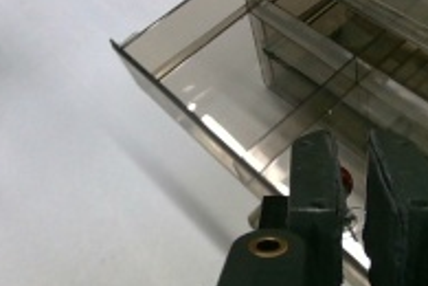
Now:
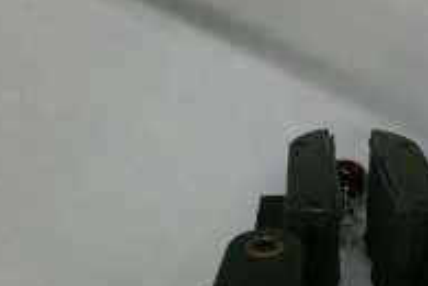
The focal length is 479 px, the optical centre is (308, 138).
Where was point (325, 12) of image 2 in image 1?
out of view
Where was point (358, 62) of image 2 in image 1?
out of view
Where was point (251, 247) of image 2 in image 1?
on the gripper
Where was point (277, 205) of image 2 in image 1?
on the gripper
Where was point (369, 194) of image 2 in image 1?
on the gripper
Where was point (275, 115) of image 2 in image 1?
out of view
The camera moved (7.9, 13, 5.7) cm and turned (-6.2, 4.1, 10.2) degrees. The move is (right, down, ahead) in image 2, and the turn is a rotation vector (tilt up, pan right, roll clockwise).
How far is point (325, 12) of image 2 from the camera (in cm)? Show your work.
In image 1: out of view, so can't triangulate
Depth by eye ≈ 14.7 cm
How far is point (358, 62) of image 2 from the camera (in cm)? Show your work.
In image 1: out of view, so can't triangulate
Depth by eye ≈ 13.6 cm
